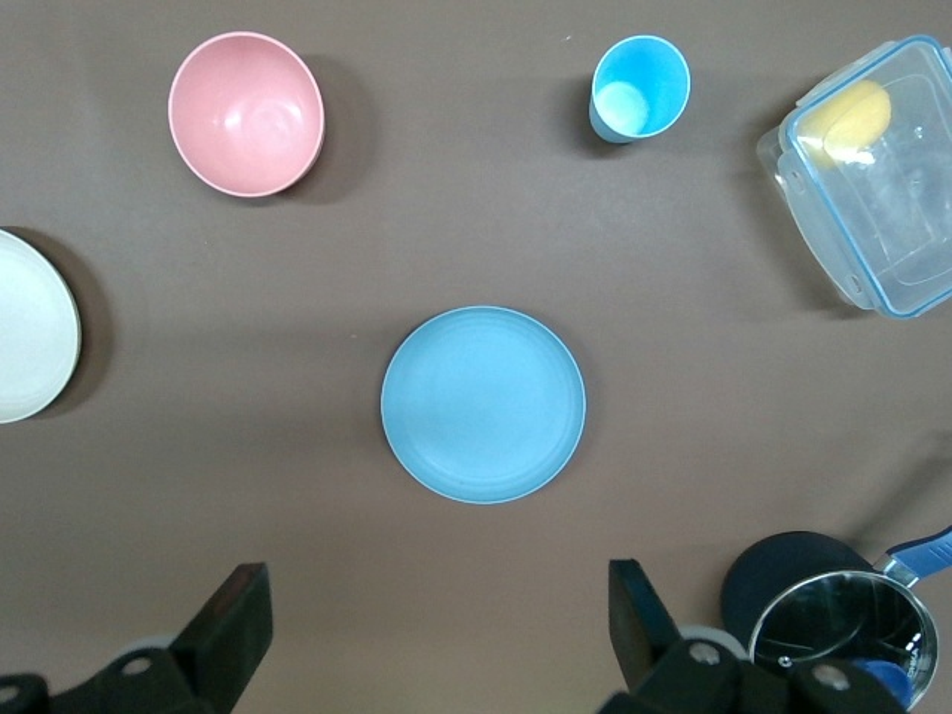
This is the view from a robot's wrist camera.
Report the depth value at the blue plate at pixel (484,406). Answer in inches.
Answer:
22.7 in
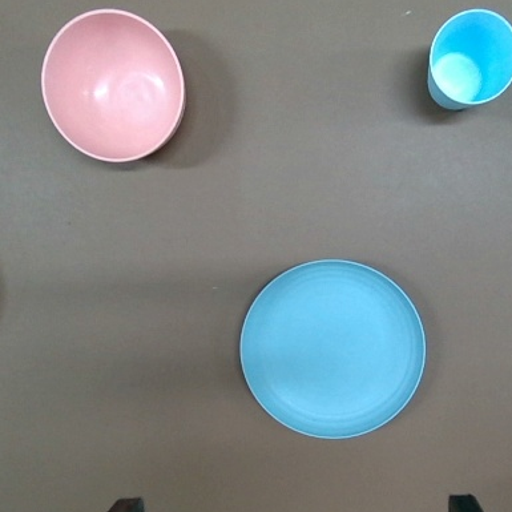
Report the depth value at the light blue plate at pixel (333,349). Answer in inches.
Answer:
22.4 in
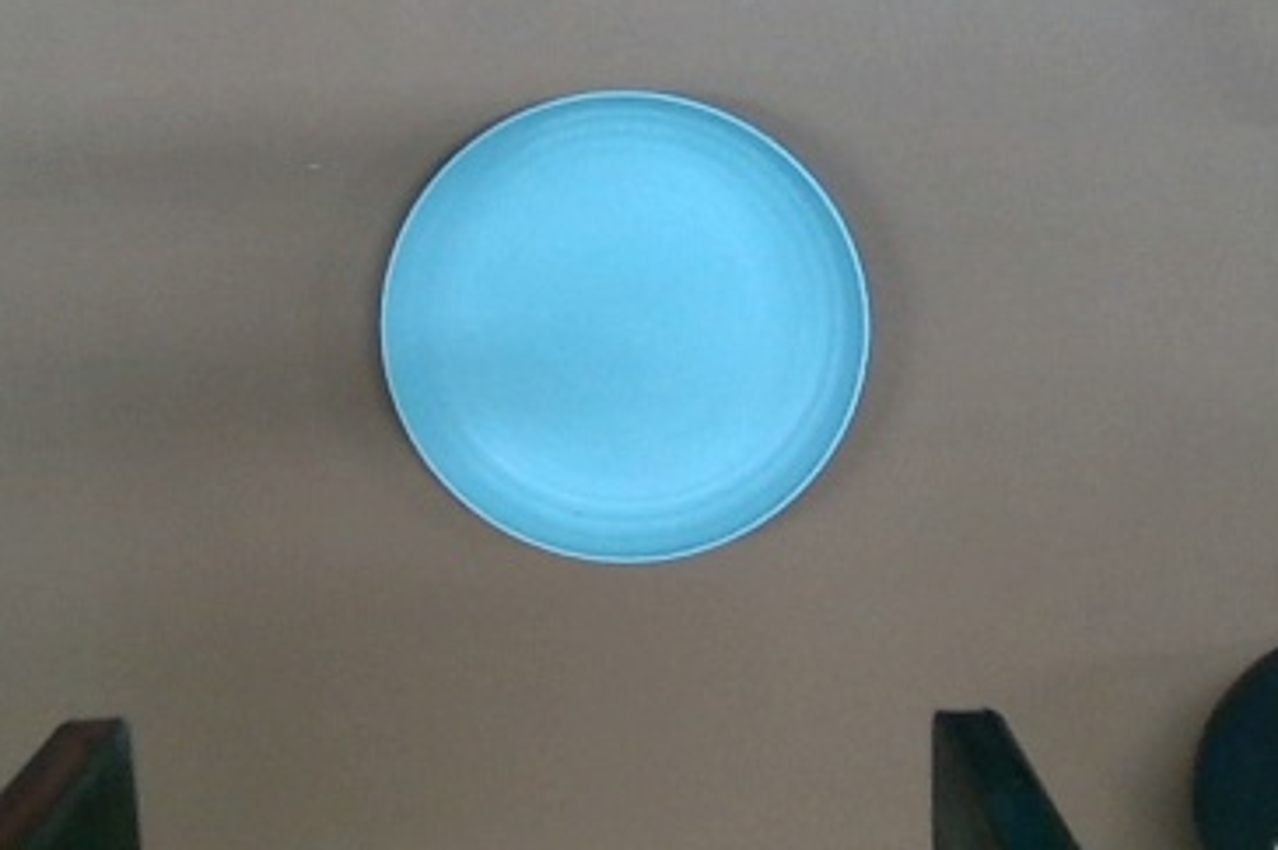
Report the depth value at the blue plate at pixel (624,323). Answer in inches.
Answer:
22.4 in
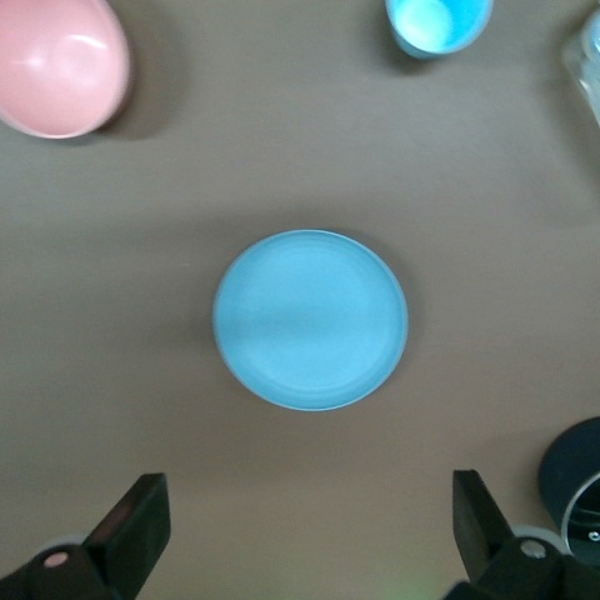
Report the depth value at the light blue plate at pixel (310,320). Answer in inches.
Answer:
20.5 in
